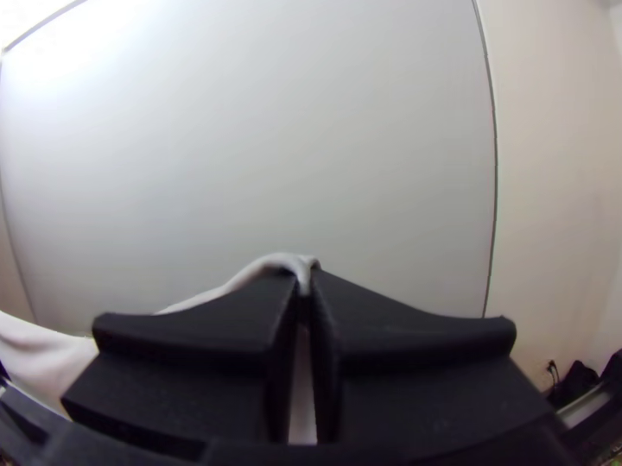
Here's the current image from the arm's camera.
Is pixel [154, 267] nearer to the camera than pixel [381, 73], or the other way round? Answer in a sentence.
Pixel [381, 73] is closer to the camera.
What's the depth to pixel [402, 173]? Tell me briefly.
74.7 cm, roughly.
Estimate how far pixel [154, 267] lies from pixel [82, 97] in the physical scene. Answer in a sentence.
I'd say 59.8 cm.
